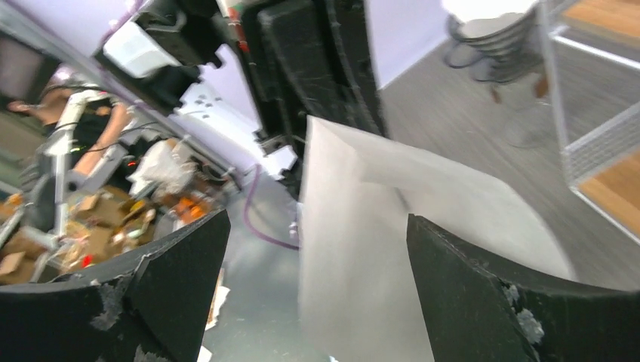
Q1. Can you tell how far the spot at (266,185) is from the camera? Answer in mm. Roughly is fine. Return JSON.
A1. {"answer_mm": 847}

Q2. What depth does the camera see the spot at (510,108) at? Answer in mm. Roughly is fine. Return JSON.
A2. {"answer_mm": 526}

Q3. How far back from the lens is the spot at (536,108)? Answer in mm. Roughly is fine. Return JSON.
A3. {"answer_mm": 498}

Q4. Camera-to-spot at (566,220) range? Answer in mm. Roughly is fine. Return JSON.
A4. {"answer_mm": 394}

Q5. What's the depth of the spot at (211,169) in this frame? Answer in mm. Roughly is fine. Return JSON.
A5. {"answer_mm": 929}

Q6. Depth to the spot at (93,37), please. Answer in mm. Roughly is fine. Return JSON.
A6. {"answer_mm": 615}

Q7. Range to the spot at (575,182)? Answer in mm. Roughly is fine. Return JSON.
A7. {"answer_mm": 400}

